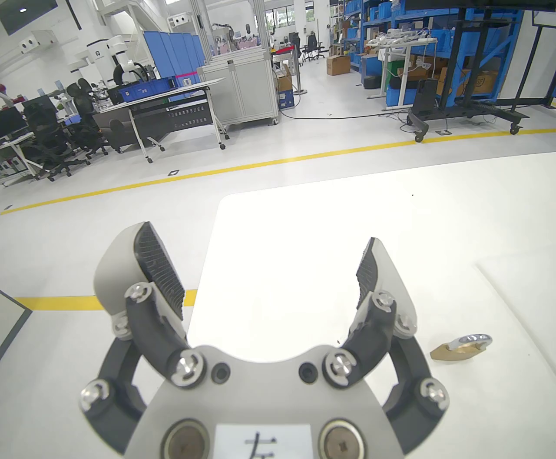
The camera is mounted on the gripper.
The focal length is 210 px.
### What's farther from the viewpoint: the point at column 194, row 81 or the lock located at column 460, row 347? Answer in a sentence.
Measured from the camera, the farther of the point at column 194, row 81 and the lock located at column 460, row 347 is the point at column 194, row 81.

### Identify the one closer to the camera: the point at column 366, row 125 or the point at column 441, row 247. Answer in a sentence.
Of the point at column 441, row 247 and the point at column 366, row 125, the one nearer the lens is the point at column 441, row 247.

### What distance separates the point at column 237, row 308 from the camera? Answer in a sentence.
The distance between the lens and the point at column 237, row 308 is 0.31 m.

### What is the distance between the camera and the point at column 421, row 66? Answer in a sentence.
The point at column 421, row 66 sits 2.11 m from the camera.

